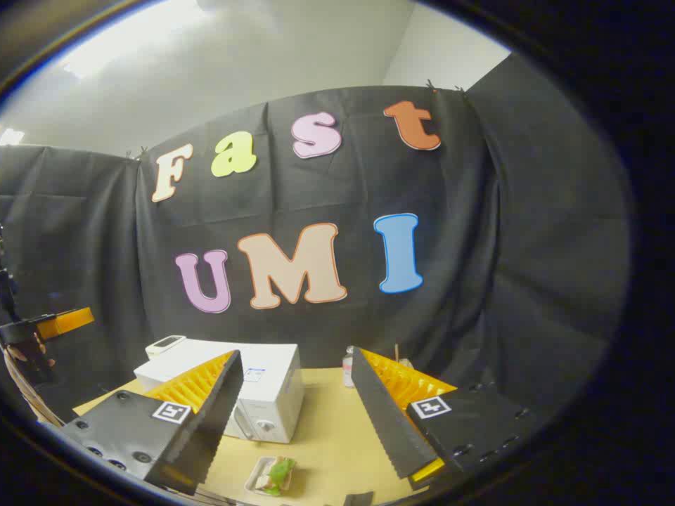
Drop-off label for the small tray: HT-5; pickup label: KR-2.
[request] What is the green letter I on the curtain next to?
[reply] The I is blue, beside the M.
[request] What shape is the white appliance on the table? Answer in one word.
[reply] Boxy
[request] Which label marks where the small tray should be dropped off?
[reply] The small tray should be dropped off at HT-5.
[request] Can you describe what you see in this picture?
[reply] Through a round fisheye view, two black-and-yellow gripper fingers reach over a pale tabletop with a white boxy appliance and a small tray holding something green, in front of a dark curtain decorated with colorful letters.
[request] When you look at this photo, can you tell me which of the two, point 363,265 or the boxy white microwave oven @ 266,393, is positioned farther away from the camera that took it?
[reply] point 363,265
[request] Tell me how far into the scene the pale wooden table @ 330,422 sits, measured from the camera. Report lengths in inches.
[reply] ~19.1 inches
